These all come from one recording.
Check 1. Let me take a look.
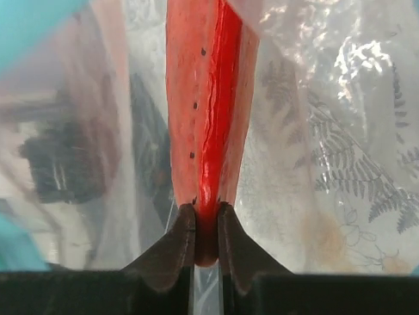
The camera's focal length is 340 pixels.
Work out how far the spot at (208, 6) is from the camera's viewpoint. 0.120 m
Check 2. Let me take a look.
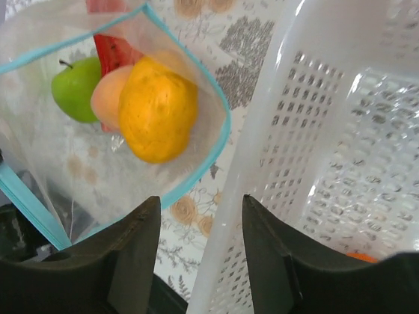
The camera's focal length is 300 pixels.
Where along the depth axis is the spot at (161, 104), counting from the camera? 0.216 m
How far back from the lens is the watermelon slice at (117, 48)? 0.318 m
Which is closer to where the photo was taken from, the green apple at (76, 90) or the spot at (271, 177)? The spot at (271, 177)
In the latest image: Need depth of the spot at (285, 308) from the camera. 0.069 m
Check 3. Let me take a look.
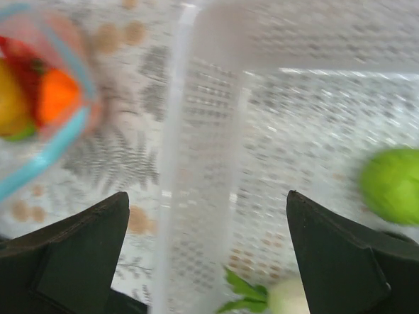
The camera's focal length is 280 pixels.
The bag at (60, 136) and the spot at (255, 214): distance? 0.211 m
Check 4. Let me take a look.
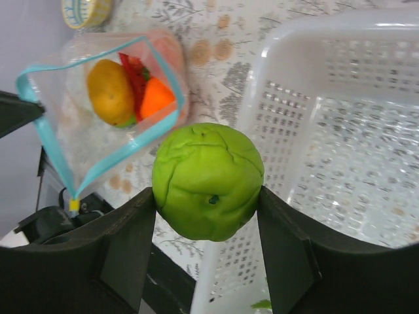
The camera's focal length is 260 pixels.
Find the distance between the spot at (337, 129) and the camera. 0.285 m
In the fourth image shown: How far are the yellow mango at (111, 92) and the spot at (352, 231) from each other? 0.339 m
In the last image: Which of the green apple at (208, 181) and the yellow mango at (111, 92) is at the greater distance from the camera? The yellow mango
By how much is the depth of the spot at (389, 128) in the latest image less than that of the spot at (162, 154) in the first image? 0.168 m
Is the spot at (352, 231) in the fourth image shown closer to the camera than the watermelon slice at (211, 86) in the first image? No
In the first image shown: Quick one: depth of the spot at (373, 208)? 0.211 m
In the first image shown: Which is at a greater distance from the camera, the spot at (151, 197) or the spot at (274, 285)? The spot at (151, 197)
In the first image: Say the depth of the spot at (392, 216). 0.202 m
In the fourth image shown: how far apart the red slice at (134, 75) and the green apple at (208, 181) 0.309 m
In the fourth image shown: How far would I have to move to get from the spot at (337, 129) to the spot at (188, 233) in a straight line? 0.229 m
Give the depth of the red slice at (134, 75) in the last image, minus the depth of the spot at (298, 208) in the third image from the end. 0.096 m
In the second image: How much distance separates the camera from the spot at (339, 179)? 0.262 m
